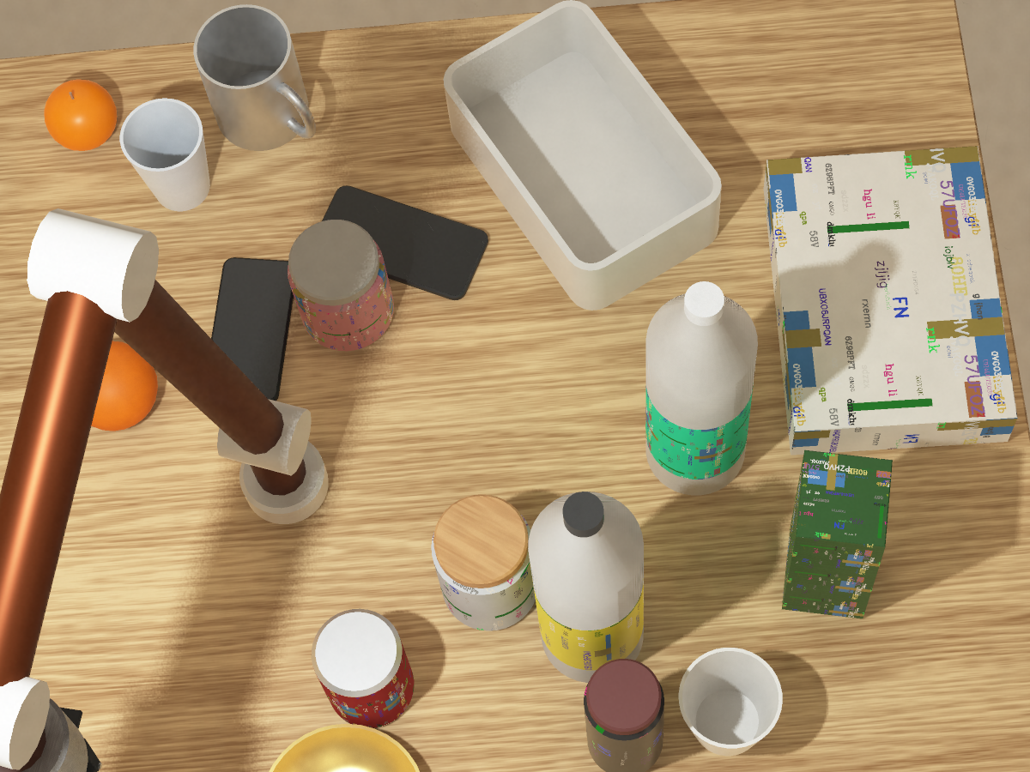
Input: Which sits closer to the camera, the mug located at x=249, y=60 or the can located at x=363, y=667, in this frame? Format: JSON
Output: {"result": "can"}
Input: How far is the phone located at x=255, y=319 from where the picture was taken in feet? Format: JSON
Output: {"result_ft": 6.6}
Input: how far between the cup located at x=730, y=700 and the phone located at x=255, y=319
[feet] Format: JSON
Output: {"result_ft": 1.8}
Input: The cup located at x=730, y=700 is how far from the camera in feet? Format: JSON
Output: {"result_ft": 6.1}
